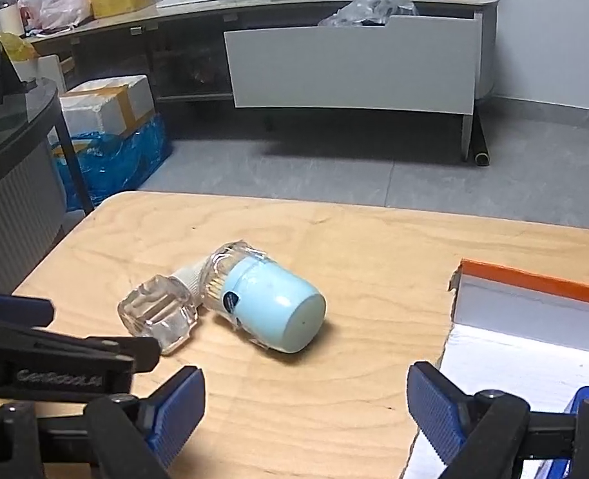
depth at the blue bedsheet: Not in view
